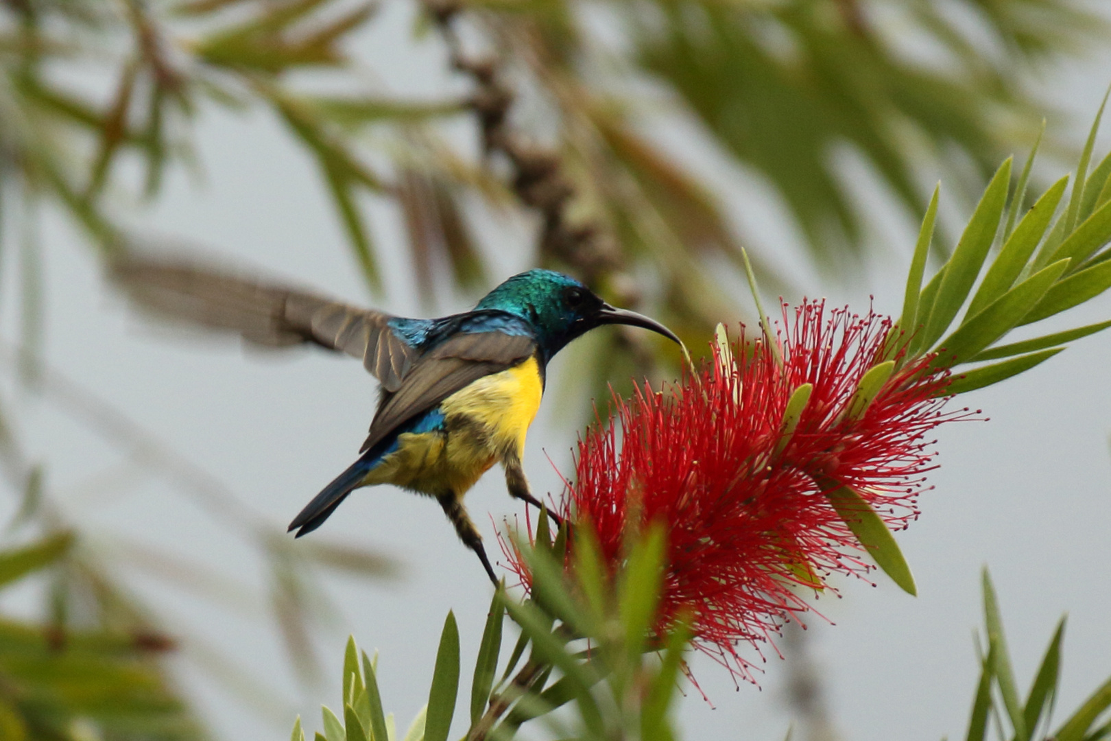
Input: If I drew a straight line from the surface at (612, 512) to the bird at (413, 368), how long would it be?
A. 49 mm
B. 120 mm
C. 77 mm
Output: B.
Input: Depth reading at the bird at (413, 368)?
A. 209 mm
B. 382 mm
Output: B.
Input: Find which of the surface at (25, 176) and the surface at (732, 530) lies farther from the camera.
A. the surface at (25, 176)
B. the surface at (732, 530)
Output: A.
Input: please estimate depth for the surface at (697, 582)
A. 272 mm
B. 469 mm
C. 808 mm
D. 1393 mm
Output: A.
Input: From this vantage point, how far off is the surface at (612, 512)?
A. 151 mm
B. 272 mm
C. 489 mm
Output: B.
